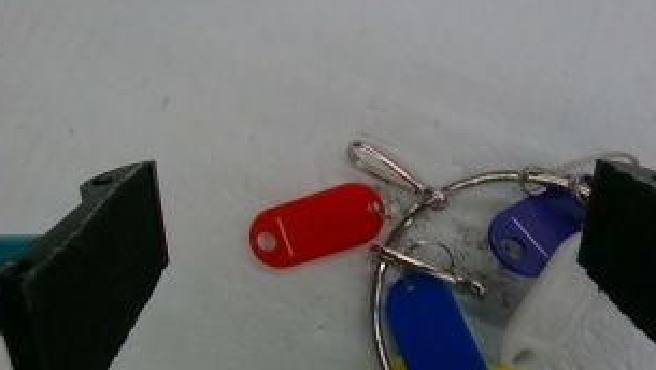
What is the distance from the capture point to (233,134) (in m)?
0.184

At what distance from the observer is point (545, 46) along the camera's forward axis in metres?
0.170

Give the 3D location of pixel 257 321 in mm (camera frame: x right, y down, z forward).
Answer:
(-25, 47, 165)

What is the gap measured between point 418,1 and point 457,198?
0.082 metres

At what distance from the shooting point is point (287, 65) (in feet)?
0.614

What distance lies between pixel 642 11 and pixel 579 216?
0.086 m

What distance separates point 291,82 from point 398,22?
49 millimetres

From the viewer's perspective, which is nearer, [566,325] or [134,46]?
[566,325]

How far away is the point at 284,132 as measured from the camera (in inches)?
7.09

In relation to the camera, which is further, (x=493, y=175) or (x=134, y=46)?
(x=134, y=46)

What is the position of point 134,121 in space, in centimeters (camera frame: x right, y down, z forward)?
(-8.1, -2.7, 19.4)

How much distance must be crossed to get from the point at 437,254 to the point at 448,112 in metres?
0.052

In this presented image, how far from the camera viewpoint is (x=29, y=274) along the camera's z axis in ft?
0.196

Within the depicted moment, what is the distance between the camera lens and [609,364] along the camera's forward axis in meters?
0.142

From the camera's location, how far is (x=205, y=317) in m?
0.168

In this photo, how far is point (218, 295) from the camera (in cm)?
16.9

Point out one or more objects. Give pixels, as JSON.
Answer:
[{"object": "metal key ring", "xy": [405, 229]}]

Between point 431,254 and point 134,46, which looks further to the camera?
point 134,46
